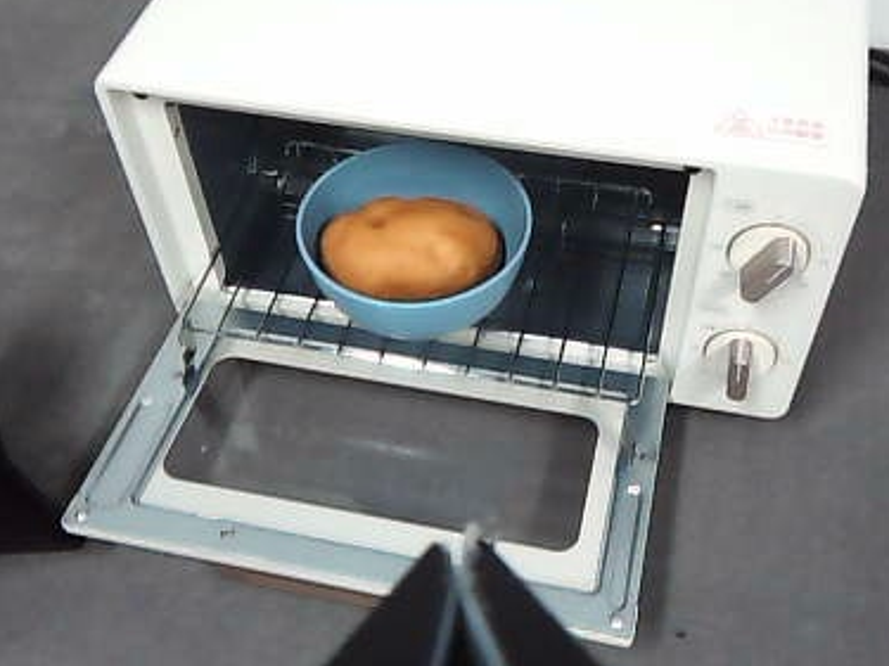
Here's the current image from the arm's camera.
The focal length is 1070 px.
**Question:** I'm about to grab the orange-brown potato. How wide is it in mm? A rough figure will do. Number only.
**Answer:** 51

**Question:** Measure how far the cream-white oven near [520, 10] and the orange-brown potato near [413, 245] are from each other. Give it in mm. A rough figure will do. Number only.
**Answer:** 129

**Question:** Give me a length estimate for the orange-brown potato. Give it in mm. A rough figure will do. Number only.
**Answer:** 93

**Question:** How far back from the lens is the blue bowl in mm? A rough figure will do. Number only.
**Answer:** 527

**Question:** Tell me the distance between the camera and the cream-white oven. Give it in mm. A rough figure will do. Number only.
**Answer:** 534

